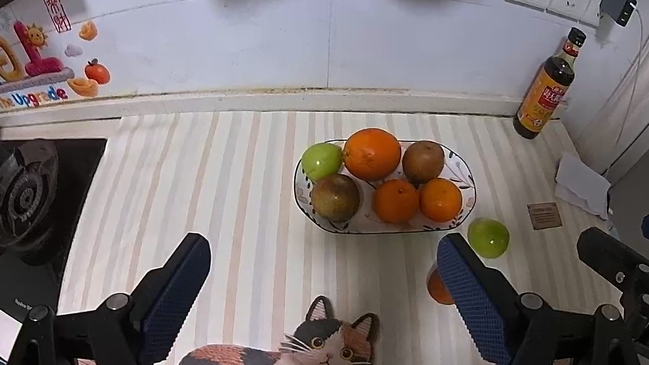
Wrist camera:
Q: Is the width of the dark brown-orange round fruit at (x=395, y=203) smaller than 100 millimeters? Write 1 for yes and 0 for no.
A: 1
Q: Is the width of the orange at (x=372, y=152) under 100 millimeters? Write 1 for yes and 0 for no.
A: 1
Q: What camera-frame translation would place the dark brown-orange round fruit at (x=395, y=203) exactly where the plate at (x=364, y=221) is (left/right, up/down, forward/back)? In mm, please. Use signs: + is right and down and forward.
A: -37, +30, +27
